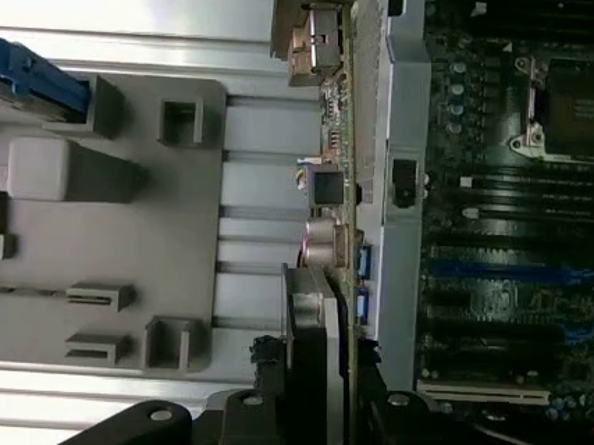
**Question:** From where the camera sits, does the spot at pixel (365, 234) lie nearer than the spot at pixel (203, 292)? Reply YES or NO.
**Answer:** YES

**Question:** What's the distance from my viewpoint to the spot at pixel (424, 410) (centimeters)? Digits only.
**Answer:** 11.0

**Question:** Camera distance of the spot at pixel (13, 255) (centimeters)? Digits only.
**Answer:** 38.4

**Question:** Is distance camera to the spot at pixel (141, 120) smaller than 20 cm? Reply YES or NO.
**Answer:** NO

